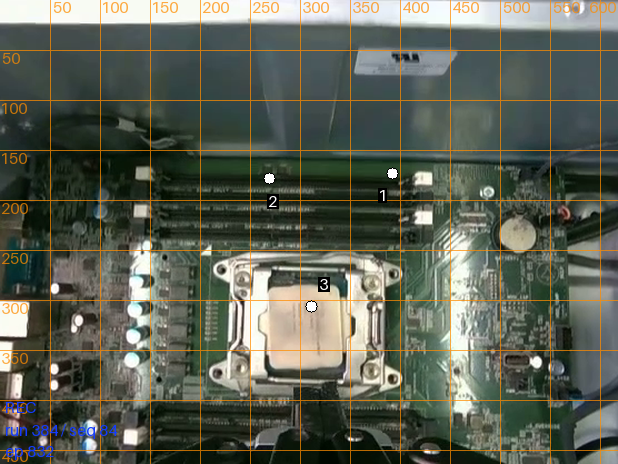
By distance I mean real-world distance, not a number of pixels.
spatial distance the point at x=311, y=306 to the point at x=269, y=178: 7.3 centimeters
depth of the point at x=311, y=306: 23.2 centimeters
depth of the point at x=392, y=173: 24.7 centimeters
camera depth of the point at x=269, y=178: 24.4 centimeters
